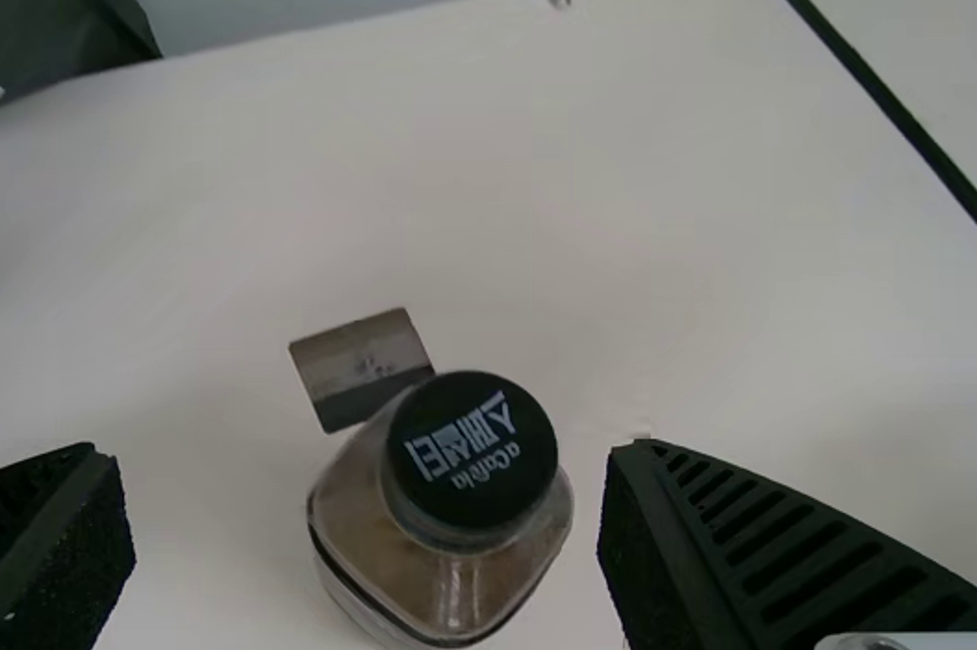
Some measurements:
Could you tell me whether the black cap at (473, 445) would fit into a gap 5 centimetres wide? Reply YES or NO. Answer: YES
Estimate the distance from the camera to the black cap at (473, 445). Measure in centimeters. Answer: ~16.1 centimetres
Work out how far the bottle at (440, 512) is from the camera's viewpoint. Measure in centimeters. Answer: ~15.3 centimetres
